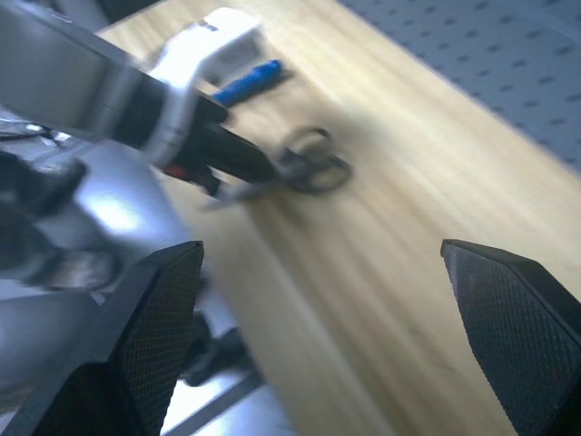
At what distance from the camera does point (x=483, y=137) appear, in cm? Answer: 32.7 centimeters
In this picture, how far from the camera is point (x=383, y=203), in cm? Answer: 32.0 centimeters
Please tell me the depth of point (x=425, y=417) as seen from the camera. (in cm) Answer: 24.4 centimeters
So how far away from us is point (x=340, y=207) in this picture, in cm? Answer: 32.6 centimeters
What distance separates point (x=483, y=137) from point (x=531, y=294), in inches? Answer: 12.1 inches
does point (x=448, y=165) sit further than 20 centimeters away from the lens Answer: yes
